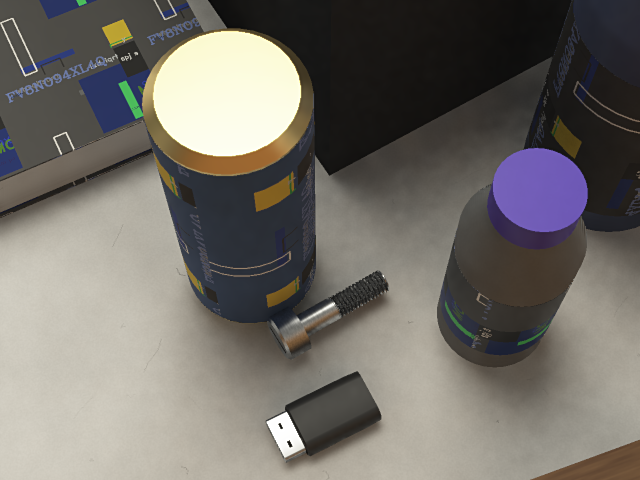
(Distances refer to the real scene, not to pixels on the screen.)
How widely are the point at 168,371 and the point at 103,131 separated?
10.2 centimetres

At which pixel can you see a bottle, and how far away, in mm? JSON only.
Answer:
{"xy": [514, 258], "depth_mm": 359}

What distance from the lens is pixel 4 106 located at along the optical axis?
0.457 m

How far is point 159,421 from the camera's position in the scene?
42.9 centimetres

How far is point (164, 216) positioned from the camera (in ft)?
1.531

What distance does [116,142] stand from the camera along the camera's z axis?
0.463m

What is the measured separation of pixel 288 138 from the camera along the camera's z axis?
1.083ft

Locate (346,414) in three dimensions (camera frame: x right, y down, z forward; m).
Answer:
(0.010, 0.067, 0.418)

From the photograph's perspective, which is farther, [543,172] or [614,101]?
[614,101]

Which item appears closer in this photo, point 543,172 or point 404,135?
point 543,172

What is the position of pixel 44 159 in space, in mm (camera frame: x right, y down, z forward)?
(-112, -33, 447)

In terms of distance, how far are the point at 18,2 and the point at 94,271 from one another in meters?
0.125

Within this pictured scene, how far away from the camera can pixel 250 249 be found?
14.84 inches

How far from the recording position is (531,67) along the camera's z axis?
0.498 metres

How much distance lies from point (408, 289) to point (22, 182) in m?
0.166

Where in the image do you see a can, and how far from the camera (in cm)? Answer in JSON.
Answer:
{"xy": [237, 168], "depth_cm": 32.7}

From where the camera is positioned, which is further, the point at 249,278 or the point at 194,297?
the point at 194,297

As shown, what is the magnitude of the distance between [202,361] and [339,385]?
0.057 meters

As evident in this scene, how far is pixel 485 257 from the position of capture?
365 mm
